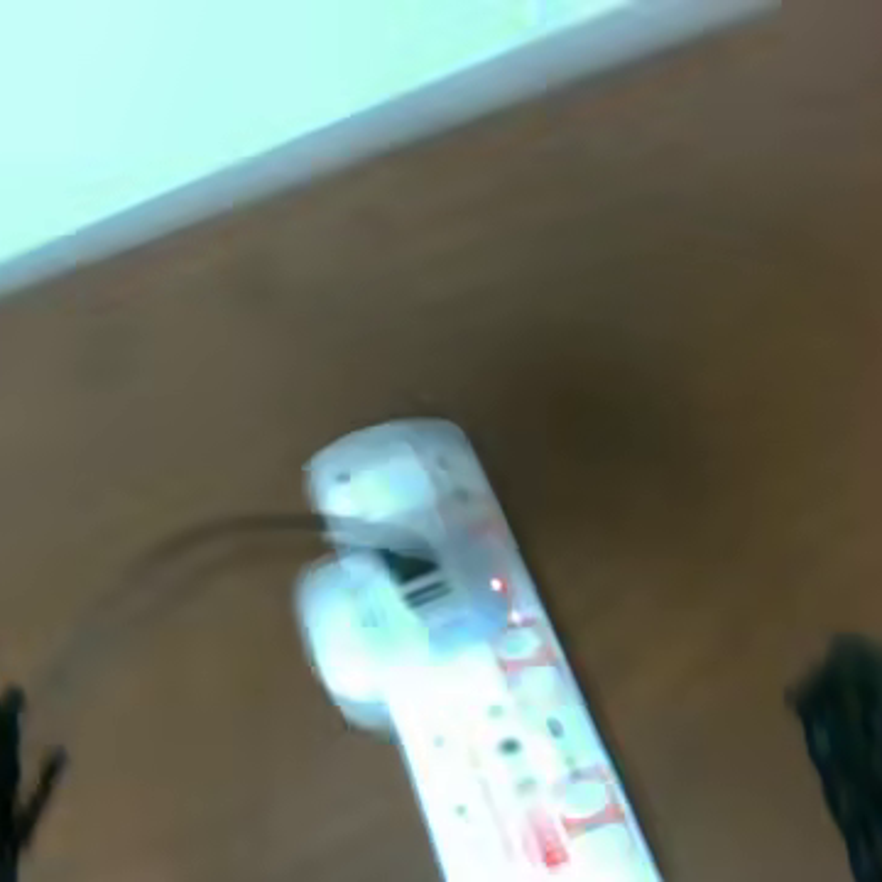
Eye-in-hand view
### Gripper needs to go left or right to reach the socket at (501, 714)? Tell me briefly.
For the socket, it's right.

### From the tips of the fingers, how far forward along the approach axis is the socket? Tell me briefly.
Estimated 14.1 centimetres.

